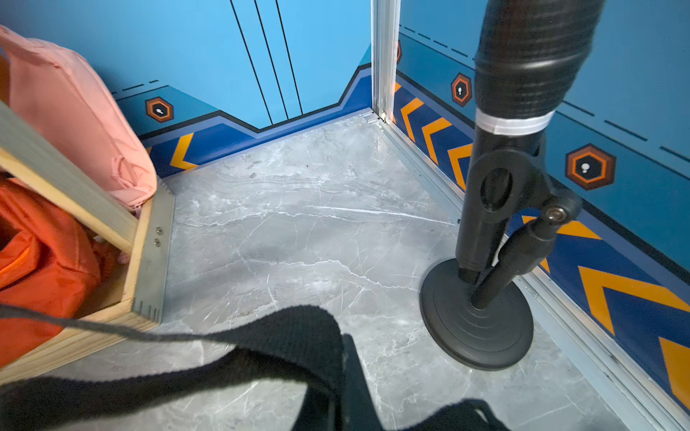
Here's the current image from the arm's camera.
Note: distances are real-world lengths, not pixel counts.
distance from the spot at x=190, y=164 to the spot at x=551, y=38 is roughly 0.606 m
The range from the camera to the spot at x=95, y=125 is 0.341 m.
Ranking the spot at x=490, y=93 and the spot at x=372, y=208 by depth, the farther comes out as the spot at x=372, y=208.
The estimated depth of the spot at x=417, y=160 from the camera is 0.473 m.
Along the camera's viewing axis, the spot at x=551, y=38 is 0.098 m out.
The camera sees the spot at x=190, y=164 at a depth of 0.539 m.
